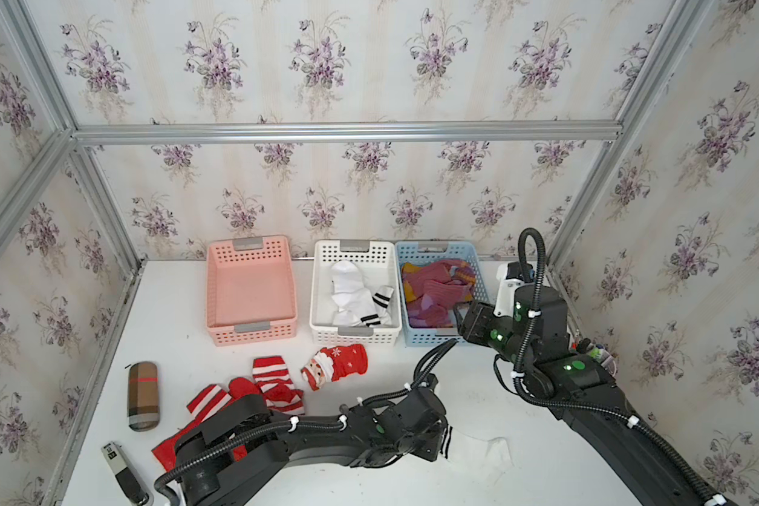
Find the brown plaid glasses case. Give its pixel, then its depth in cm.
(143, 410), 90.8 cm
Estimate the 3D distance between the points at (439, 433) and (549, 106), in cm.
73.4
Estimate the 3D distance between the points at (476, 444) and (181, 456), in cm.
61.5
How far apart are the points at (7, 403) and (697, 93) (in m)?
1.341
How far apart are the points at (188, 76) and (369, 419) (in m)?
0.754
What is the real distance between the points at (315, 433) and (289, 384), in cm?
41.2
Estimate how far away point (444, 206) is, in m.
1.147
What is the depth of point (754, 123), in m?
0.708
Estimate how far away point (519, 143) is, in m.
1.020
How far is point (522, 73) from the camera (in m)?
0.914
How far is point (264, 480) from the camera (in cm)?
47.7
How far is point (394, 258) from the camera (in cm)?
112.5
